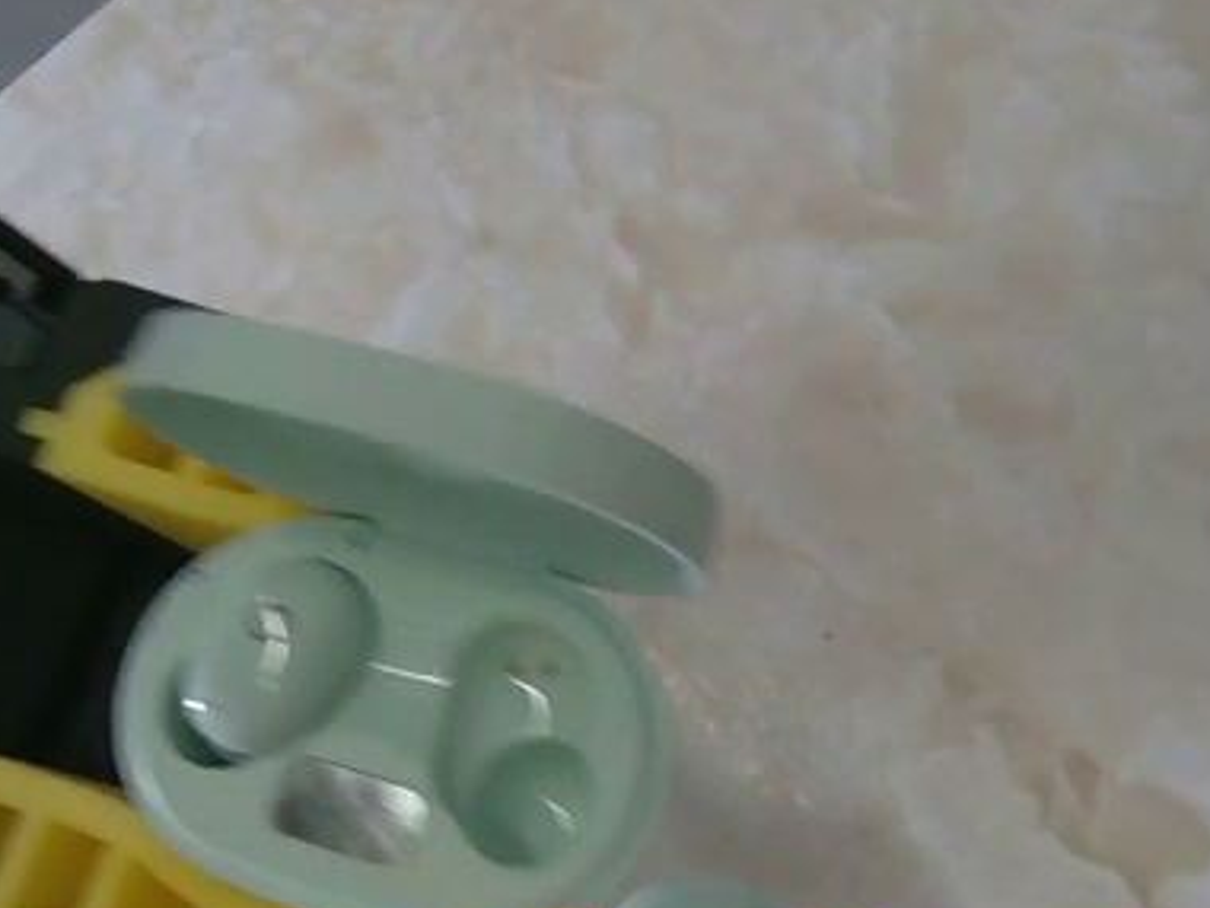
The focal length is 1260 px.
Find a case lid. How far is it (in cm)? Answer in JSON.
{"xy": [472, 463], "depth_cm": 10.7}
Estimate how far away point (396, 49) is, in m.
0.469
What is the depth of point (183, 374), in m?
0.111
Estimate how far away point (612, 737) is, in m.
0.128
